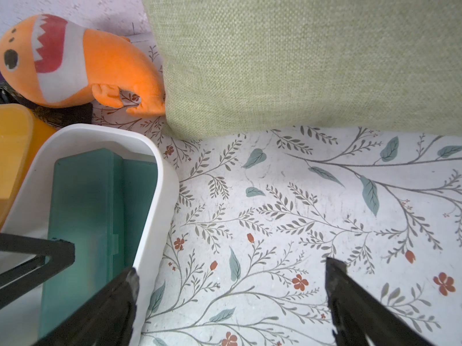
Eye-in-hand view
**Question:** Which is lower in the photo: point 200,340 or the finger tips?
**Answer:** point 200,340

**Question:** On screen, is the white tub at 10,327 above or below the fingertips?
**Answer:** below

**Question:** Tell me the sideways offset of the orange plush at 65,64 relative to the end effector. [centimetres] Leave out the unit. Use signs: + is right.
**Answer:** -20.9

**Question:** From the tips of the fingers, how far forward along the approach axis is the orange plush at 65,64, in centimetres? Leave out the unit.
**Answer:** 20.5

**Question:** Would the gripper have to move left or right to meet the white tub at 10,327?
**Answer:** left

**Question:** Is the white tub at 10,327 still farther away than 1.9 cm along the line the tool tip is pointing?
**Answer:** yes

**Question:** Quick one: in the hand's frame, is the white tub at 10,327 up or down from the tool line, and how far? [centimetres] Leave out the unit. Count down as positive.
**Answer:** 13.2

